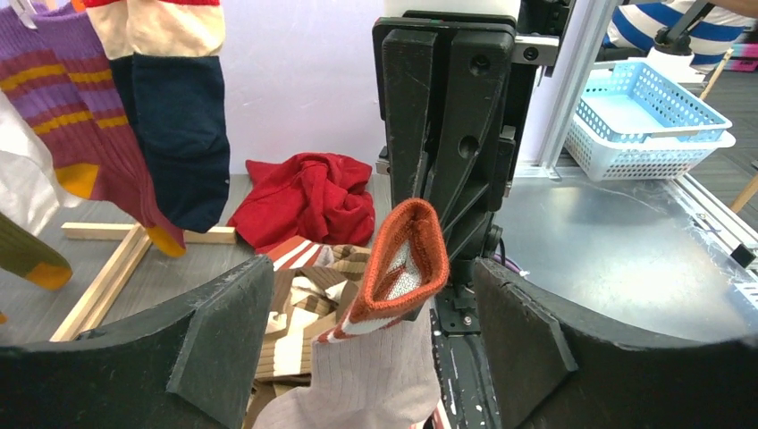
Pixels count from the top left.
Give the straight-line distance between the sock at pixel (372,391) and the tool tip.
9.0 cm.
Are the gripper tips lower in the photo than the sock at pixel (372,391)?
No.
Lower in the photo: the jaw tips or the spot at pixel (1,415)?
The spot at pixel (1,415).
